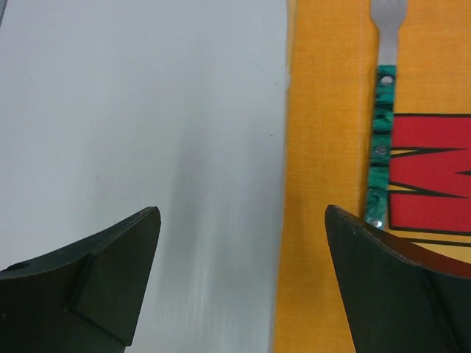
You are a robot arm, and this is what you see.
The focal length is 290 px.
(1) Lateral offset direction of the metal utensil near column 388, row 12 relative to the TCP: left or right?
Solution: Right.
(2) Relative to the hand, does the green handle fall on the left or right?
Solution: Right.
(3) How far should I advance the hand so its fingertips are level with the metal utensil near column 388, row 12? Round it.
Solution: 14 cm.
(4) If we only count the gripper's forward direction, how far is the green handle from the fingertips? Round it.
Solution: 5 cm.
